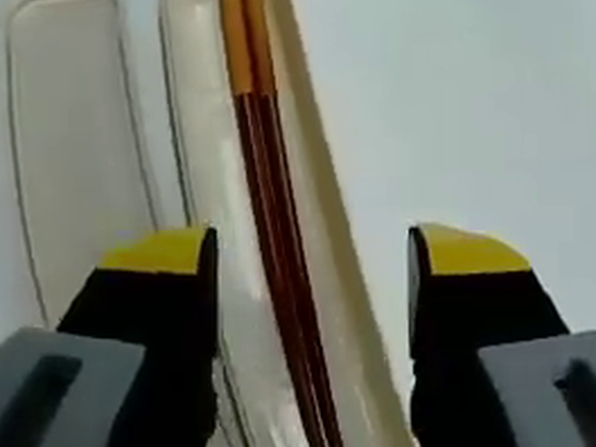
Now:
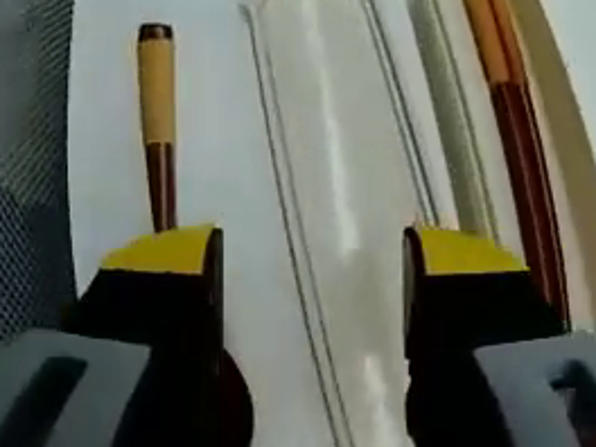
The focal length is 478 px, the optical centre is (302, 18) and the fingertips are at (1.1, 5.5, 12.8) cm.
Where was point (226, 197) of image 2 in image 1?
out of view
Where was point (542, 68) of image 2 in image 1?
[296, 76]
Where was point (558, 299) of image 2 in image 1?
[306, 310]
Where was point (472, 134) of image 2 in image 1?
[183, 146]
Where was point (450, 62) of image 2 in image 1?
[172, 70]
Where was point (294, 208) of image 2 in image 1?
[28, 212]
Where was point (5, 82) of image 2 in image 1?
out of view
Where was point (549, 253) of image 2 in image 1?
[290, 266]
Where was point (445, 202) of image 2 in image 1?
[173, 211]
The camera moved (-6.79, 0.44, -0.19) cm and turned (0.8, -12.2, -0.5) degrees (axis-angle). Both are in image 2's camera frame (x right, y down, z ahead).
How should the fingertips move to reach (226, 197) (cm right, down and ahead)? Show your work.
In image 1: out of view, so can't triangulate
Estimated depth ≈ 17.0 cm
Right of the camera ≈ -2.8 cm
Down from the camera ≈ 6.8 cm
Offset = (right, down, depth) - fingertips = (-2.8, 6.8, 17.0) - (1.1, 5.5, 12.8) = (-3.9, 1.3, 4.2) cm
Between the fingers? no
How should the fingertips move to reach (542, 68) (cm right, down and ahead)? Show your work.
In image 1: (296, 76)
Lens distortion: too large to triangulate
Estimated depth ≈ 18.8 cm
Right of the camera ≈ 10.4 cm
Down from the camera ≈ 2.2 cm
Offset = (right, down, depth) - fingertips = (10.4, 2.2, 18.8) - (1.1, 5.5, 12.8) = (9.3, -3.3, 6.0) cm
Between the fingers? no
